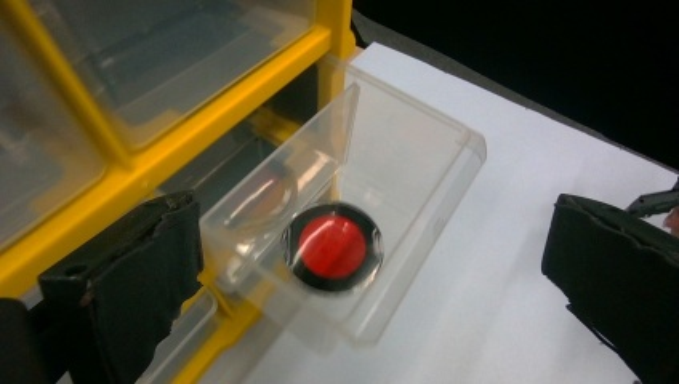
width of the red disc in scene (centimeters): 4
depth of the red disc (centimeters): 21
